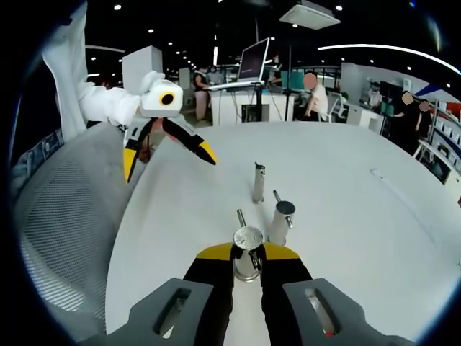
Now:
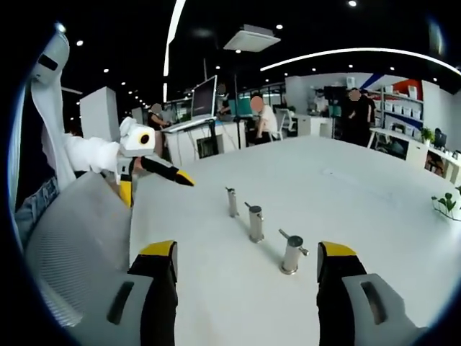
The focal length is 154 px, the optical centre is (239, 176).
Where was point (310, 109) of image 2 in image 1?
[363, 101]
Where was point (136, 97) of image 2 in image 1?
[184, 58]
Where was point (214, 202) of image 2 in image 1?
[239, 176]
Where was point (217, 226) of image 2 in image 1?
[232, 210]
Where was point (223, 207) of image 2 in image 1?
[247, 185]
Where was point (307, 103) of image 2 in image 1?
[361, 93]
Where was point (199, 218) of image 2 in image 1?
[214, 193]
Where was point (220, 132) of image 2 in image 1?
[267, 102]
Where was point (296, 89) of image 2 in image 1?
[351, 77]
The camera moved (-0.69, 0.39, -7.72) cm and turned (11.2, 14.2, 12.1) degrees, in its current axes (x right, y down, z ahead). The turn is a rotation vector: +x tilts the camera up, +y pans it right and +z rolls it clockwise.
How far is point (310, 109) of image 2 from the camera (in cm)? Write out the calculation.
In image 1: (363, 101)
Lens distortion: too large to triangulate
Estimated depth ~ 455.5 cm
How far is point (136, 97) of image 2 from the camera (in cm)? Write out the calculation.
In image 1: (184, 58)
Lens distortion: too large to triangulate
Estimated depth ~ 388.9 cm
